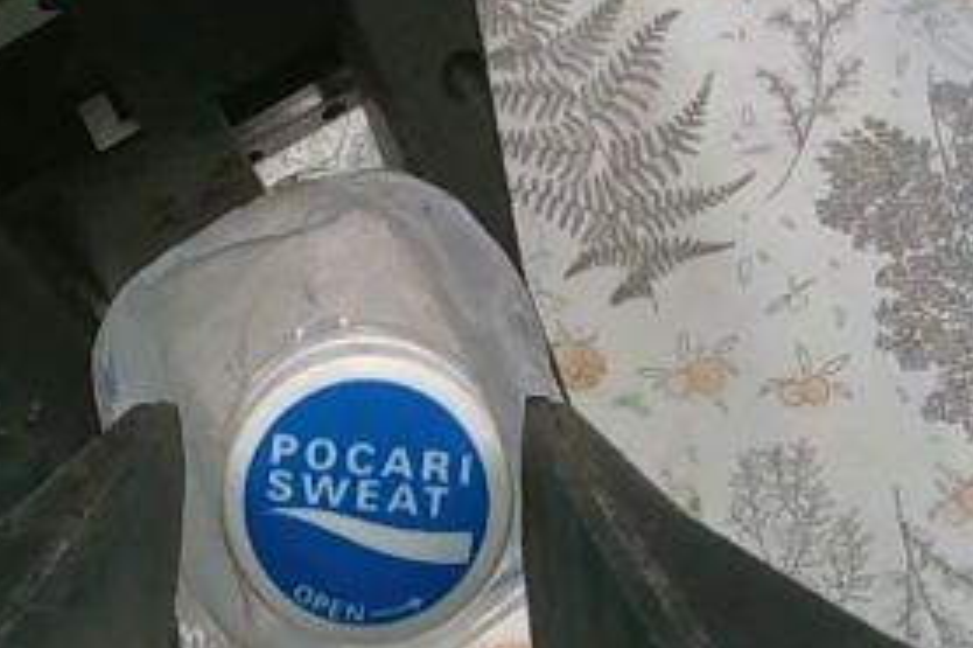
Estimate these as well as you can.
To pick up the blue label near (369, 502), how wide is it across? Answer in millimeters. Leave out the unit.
24

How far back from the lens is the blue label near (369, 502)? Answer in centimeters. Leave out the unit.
13.6

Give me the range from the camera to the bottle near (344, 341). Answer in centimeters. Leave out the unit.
14.1

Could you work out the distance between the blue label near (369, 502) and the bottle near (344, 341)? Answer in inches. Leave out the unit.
0.6

